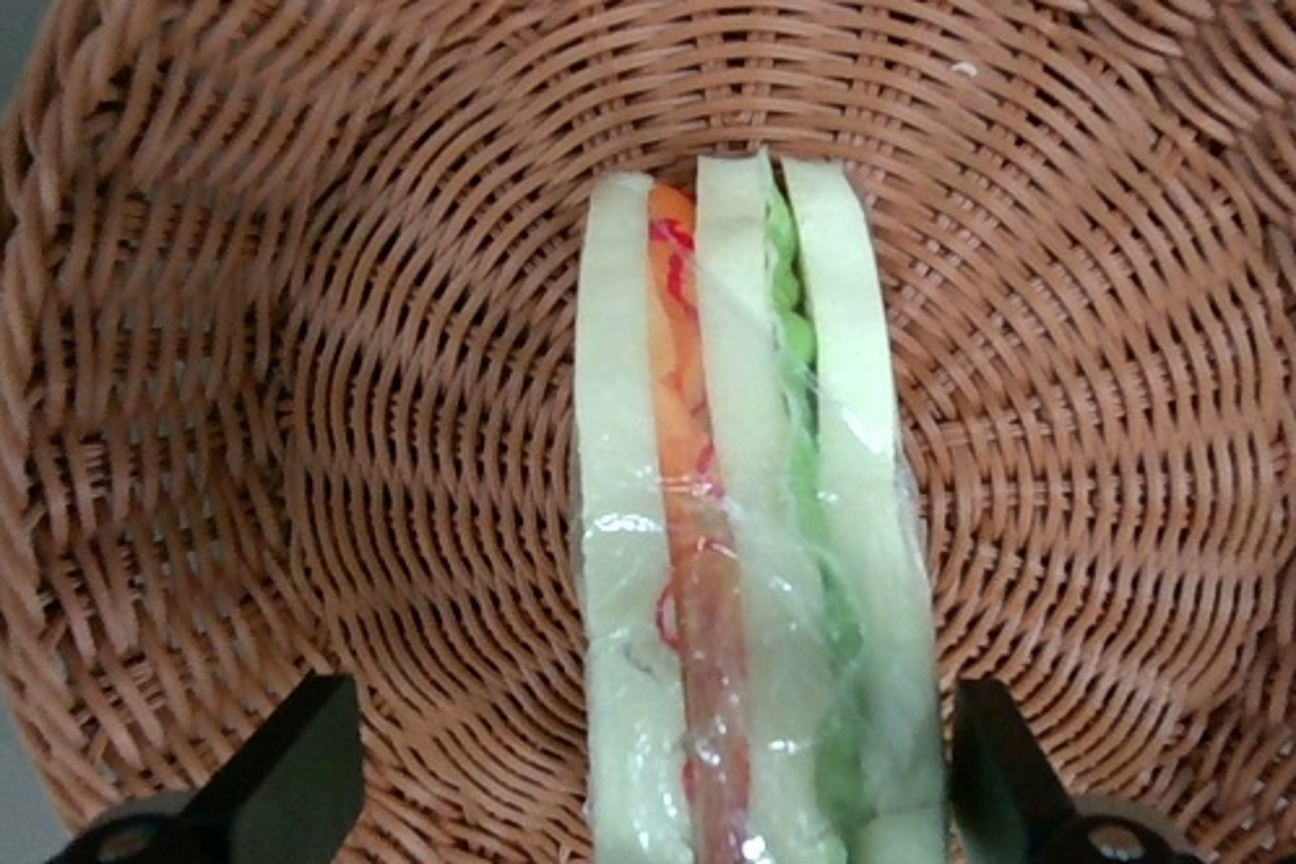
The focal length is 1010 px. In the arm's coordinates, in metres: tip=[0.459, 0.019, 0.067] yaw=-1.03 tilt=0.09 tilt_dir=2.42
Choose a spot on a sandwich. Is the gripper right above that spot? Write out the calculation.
Sandwich: at (737, 597)
Going straight down, the gripper lands at: (663, 695)
Gap right in the image: about 0.014 m
Gap up in the image: about 0.025 m
Image right, in the arm's axes = (cos(yaw), sin(yaw)) = (cos(-1.03), sin(-1.03)) = (0.515, -0.857)
Image up, in the arm's axes = (-sin(yaw), cos(yaw)) = (0.857, 0.515)
Move = gap right * image right + gap up * image up = 0.014 * (0.515, -0.857) + 0.025 * (0.857, 0.515) = (0.029, 0.001) m
Target = tip + move = (0.459, 0.019) + (0.029, 0.001) = (0.488, 0.020) m
Distance to move = sqrt(0.029^2 + 0.001^2) = 0.029 m
Lined up (within 0.02 m)? 0.029 >= 0.02, so no
